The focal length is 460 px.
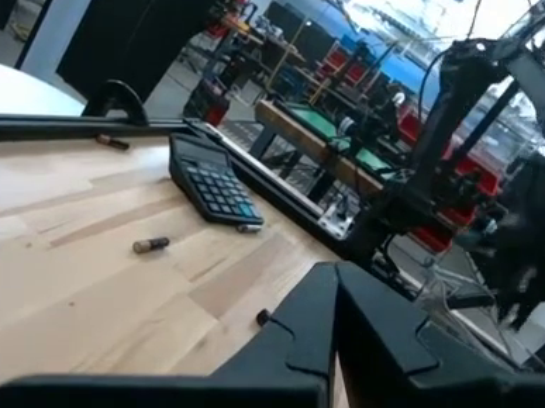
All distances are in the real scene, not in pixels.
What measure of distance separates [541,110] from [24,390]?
0.66m

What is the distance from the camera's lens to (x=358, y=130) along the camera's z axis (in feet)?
6.58

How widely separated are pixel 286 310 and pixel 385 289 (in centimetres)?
2.1

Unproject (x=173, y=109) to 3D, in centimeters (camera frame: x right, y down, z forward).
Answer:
(-87.6, -85.0, 413.5)

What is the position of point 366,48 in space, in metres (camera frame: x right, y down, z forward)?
(1.002, -1.645, 4.770)

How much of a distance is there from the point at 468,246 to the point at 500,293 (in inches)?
2.76

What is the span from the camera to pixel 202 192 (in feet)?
1.99

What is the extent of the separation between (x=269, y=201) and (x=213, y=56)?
4440mm

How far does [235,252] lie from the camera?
1.828 ft

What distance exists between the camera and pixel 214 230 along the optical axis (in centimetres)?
57.3

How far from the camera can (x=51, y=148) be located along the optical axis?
507 mm

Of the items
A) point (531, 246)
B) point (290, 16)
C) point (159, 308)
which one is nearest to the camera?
point (159, 308)

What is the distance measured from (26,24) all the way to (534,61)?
4048mm

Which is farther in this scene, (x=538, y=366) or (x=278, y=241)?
(x=538, y=366)

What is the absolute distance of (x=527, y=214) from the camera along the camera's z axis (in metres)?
0.53

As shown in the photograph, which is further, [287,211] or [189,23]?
[189,23]

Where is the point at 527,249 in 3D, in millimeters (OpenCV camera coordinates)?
(307, 55, 530)

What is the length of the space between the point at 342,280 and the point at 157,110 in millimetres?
3960

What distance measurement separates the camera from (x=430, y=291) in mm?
775

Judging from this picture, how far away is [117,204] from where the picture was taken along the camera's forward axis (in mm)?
493

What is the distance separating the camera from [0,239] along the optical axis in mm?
351

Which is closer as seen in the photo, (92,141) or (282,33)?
(92,141)

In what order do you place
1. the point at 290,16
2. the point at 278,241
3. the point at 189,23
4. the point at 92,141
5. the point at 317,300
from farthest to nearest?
the point at 290,16 → the point at 189,23 → the point at 278,241 → the point at 92,141 → the point at 317,300
